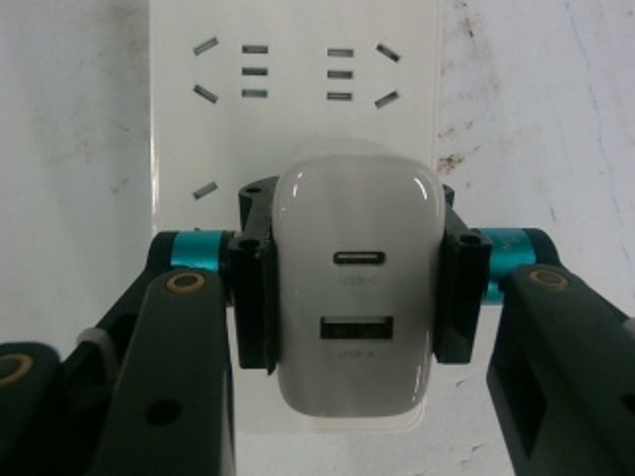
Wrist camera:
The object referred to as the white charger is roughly 5.9 cm long.
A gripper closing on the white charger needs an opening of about 3.3 cm.
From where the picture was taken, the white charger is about 9.1 cm away.
